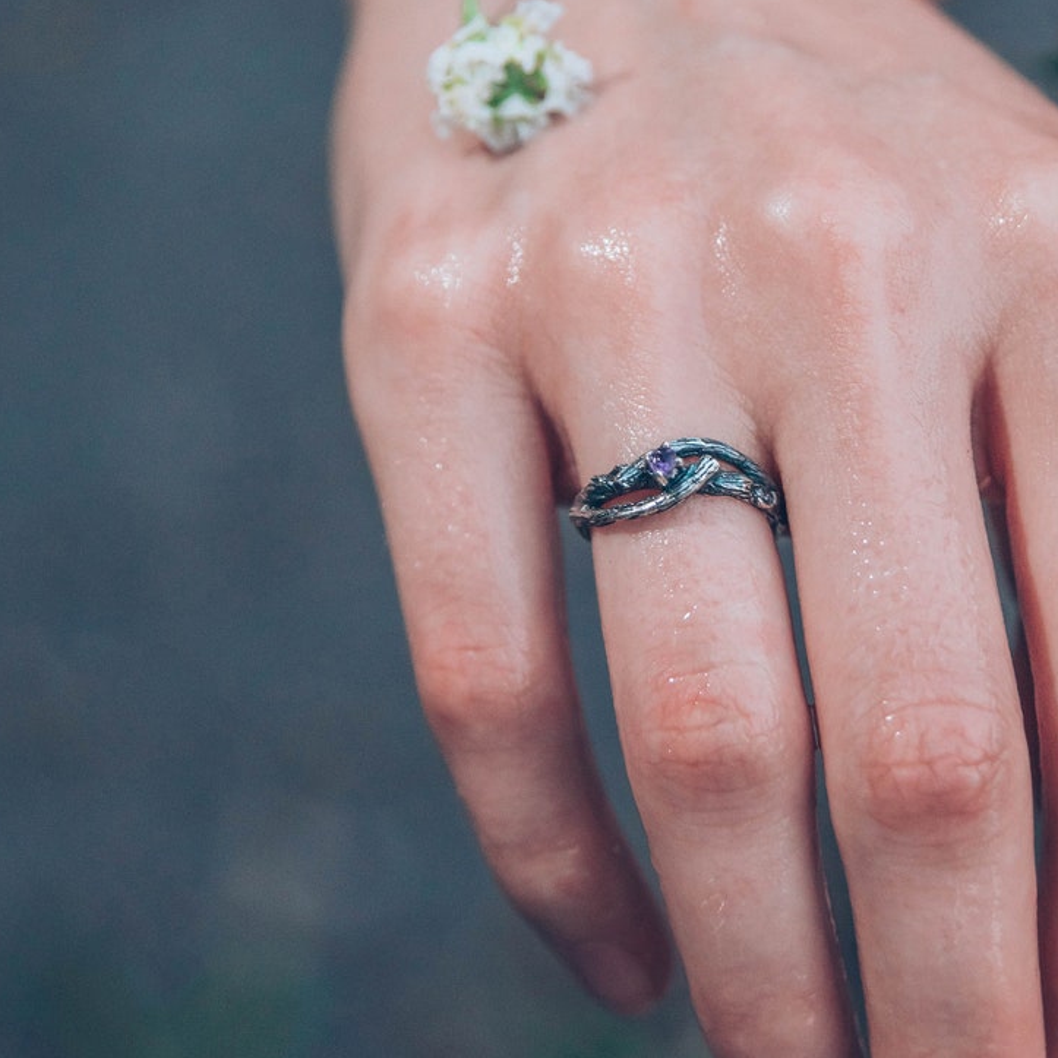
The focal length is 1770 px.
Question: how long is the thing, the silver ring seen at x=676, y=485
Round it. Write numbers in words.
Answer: two centimetres

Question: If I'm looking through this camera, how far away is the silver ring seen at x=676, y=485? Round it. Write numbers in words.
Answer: seventeen centimetres

